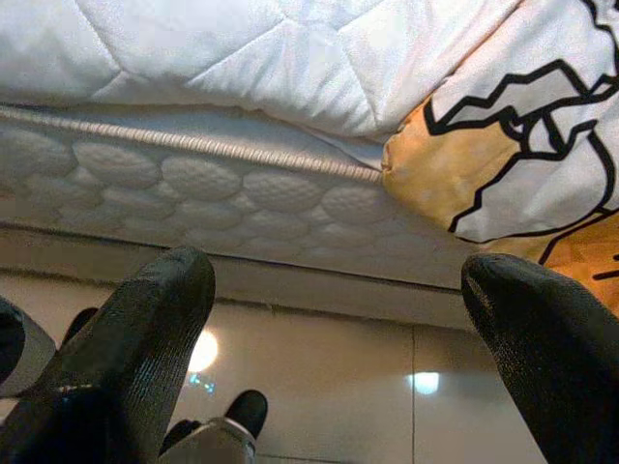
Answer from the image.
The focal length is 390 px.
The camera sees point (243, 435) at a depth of 368 millimeters.
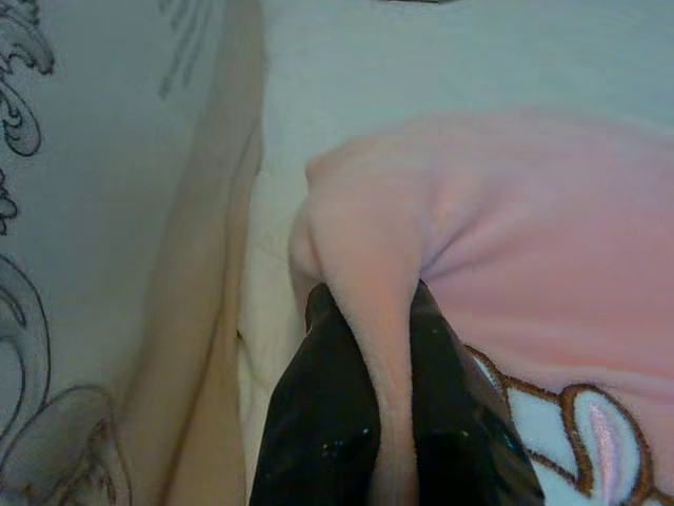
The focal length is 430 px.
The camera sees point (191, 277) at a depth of 290 millimeters.
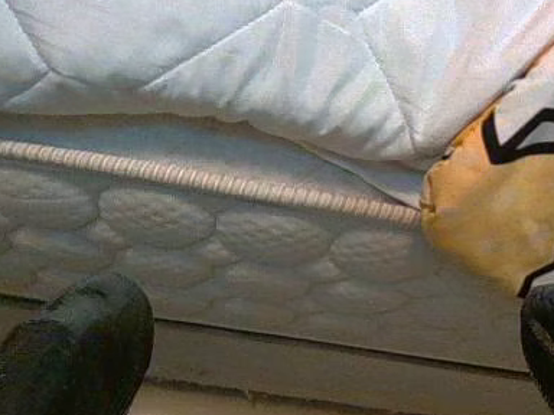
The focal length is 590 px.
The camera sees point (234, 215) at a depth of 329 millimeters.
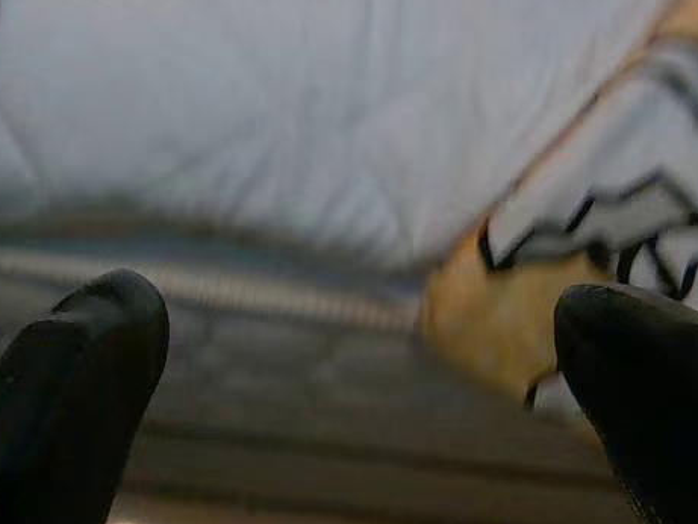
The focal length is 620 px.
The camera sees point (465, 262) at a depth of 283 millimeters.
